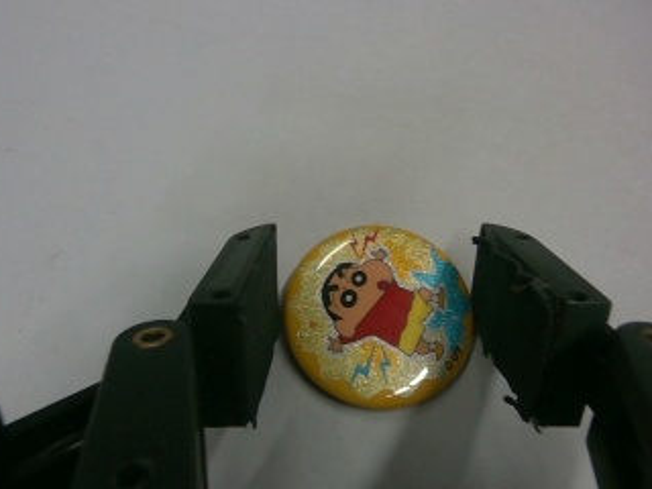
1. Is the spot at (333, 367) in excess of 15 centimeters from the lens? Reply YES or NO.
NO
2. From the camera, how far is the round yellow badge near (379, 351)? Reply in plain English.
Around 9.8 centimeters.
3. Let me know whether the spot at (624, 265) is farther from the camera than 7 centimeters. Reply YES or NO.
YES
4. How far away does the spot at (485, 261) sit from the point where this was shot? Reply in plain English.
Estimated at 8.9 centimeters.
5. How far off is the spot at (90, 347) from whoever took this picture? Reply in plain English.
Depth: 10.7 centimeters.
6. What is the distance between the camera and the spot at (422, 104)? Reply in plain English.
Depth: 14.1 centimeters.
